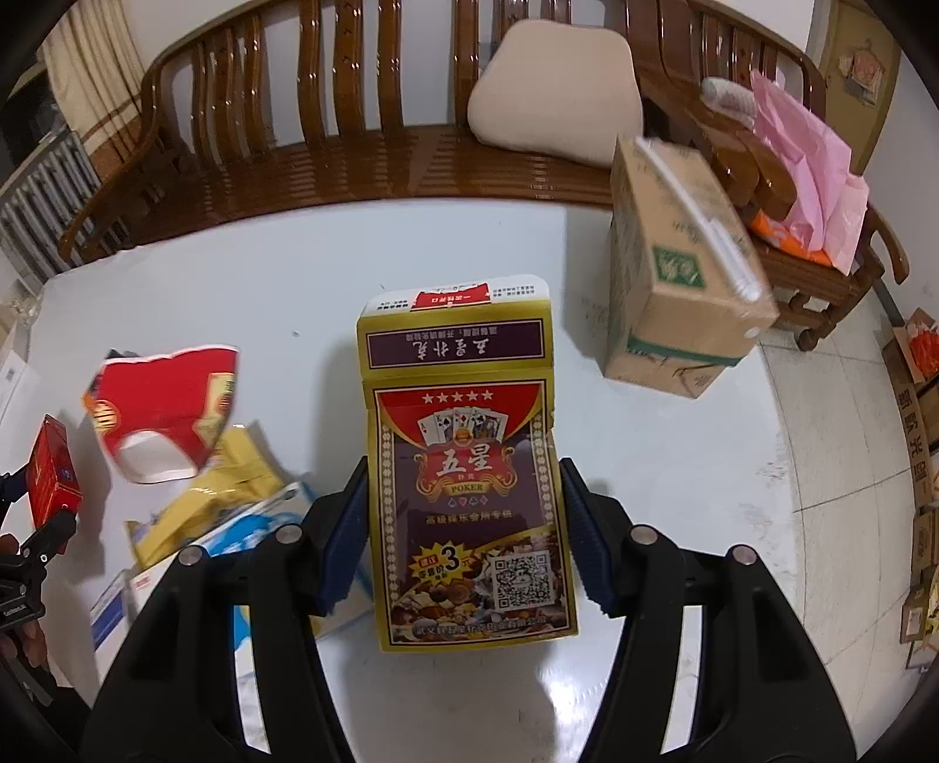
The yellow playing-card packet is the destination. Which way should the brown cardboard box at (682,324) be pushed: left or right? left
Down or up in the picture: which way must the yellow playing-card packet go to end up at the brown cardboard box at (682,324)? up
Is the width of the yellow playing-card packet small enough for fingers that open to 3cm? No
